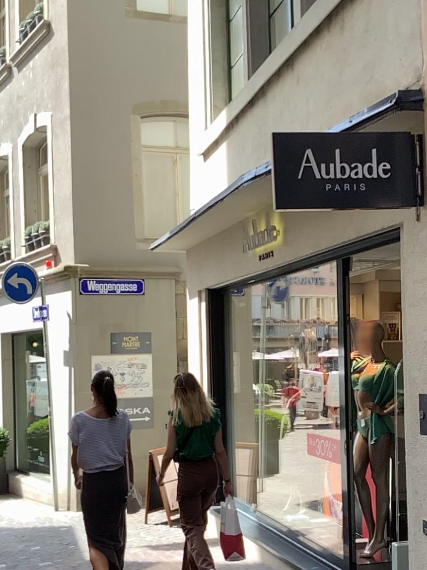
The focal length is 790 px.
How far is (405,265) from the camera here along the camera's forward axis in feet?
12.8

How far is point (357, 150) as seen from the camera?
389 centimetres

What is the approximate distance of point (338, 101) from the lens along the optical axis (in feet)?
14.4

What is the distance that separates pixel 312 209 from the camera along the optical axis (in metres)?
3.93

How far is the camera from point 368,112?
3.94 metres

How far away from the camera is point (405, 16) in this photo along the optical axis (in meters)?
4.10

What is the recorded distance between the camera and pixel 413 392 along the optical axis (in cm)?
388
